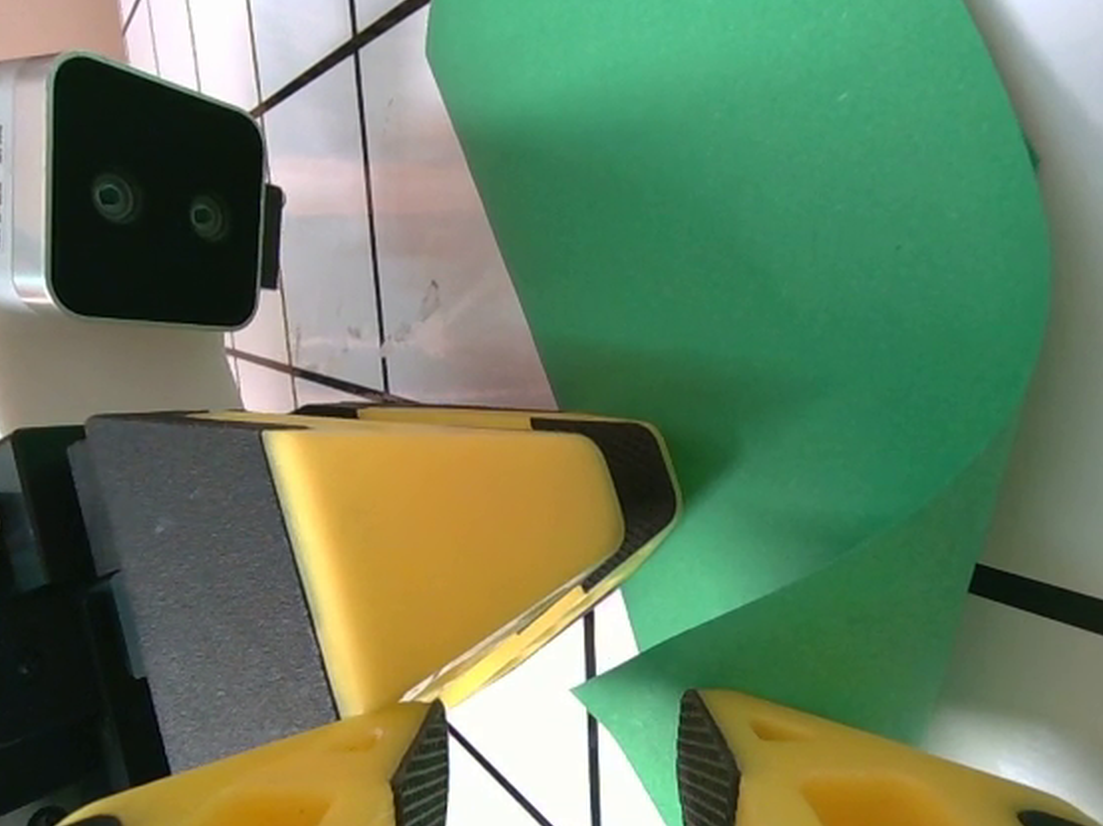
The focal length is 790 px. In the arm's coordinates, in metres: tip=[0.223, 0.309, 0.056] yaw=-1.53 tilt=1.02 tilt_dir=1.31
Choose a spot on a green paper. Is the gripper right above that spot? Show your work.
Green paper: at (752, 169)
Going straight down, the gripper lands at: (672, 692)
Error right in the image ~ -0.011 m, ignoring height (the point only appears right of the landing spot because of the viewpoint)
Error up in the image ~ 0.068 m
Image right, in the arm's axes = (cos(yaw), sin(yaw)) = (cos(-1.53), sin(-1.53)) = (0.041, -0.999)
Image up, in the arm's axes = (-sin(yaw), cos(yaw)) = (0.999, 0.041)
Move = error right * image right + error up * image up = -0.011 * (0.041, -0.999) + 0.068 * (0.999, 0.041) = (0.067, 0.014) m
New position = tip + move = (0.223, 0.309) + (0.067, 0.014) = (0.290, 0.323) m
Length of the move = sqrt(0.067**2 + 0.014**2) = 0.068 m
Lined up (within 0.02 m)? 0.068 >= 0.02, so no
